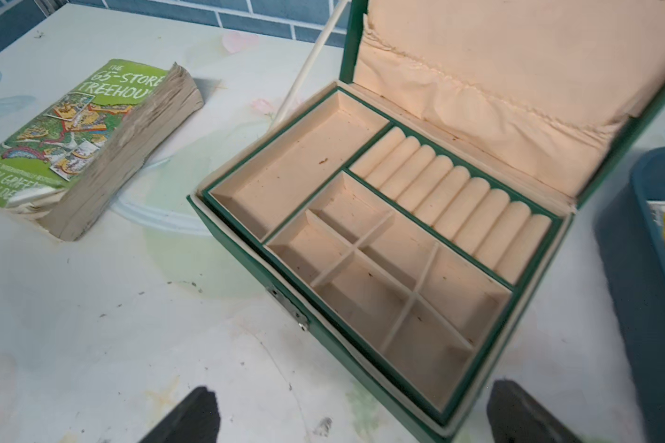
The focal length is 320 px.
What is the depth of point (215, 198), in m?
0.250
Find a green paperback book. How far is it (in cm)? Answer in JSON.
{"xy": [42, 157], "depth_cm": 30.2}
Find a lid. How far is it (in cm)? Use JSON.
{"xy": [524, 54], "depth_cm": 22.7}
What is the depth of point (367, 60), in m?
0.306
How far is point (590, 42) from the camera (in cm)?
20.4
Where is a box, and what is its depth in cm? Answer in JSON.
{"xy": [396, 208], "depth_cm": 23.7}
